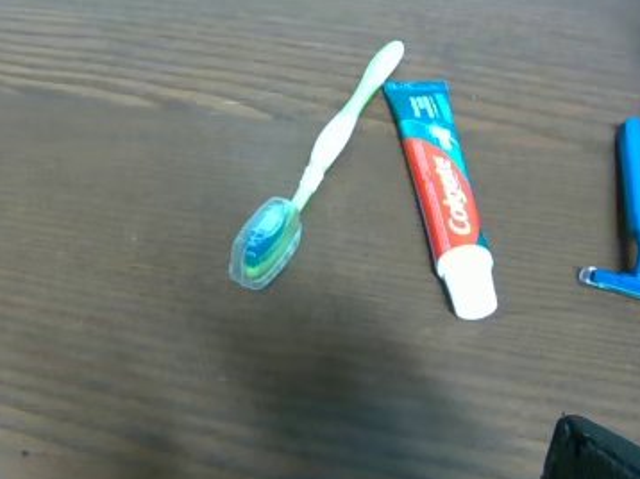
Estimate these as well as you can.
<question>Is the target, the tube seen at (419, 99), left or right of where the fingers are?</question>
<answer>Right</answer>
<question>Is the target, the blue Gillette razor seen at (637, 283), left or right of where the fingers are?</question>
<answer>Right</answer>
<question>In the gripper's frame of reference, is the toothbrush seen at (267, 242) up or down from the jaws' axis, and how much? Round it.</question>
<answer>Down 3 centimetres</answer>
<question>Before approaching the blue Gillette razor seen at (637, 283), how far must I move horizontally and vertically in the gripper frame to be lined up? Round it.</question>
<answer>Right 15 centimetres, down 4 centimetres</answer>
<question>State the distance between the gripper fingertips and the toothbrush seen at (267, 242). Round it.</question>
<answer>14 centimetres</answer>
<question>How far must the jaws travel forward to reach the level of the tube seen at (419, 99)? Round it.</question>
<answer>23 centimetres</answer>
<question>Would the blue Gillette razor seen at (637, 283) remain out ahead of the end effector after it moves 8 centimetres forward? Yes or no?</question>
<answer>Yes</answer>
